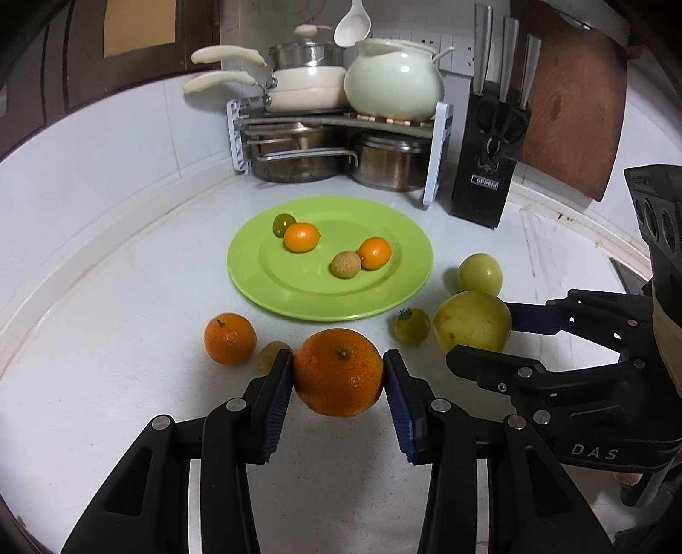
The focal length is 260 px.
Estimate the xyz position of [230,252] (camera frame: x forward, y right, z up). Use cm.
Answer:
(26.0, -11.3, 3.8)

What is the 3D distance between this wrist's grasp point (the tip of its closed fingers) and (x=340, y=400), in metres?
0.034

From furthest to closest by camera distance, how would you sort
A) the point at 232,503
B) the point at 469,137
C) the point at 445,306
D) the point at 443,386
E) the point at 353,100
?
the point at 353,100 → the point at 469,137 → the point at 443,386 → the point at 445,306 → the point at 232,503

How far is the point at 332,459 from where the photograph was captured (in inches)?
5.53

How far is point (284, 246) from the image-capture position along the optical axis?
0.293 m

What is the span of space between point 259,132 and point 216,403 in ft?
1.357

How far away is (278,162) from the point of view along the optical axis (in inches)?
16.39

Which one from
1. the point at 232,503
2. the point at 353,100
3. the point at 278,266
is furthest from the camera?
the point at 353,100

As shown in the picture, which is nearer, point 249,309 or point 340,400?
point 340,400

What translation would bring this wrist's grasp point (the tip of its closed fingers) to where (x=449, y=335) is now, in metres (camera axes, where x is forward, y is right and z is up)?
(0.008, 0.063, 0.008)

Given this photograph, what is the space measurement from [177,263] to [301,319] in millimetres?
187

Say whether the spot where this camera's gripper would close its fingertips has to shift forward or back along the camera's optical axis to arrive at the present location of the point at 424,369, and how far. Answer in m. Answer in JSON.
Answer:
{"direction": "forward", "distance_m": 0.058}

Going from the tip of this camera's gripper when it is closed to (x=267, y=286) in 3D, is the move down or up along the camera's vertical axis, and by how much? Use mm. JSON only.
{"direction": "up", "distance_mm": 37}

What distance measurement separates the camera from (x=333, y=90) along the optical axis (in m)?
0.351

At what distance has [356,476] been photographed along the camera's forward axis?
132mm

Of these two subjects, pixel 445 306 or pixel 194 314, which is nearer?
pixel 445 306

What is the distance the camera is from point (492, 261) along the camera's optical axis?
22.1 cm

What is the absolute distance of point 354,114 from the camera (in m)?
0.340

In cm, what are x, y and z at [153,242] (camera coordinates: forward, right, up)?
(32.1, -27.9, 7.0)

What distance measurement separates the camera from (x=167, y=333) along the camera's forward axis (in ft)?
0.679

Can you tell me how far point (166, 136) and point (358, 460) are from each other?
52.6 cm

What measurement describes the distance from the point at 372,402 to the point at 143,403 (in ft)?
0.606

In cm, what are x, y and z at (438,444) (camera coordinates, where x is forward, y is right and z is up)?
(6.4, 3.0, -4.6)

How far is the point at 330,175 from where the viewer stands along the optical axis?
464 mm

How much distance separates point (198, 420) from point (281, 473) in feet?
0.311

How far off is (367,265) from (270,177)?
310 millimetres

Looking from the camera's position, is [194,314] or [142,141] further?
[142,141]
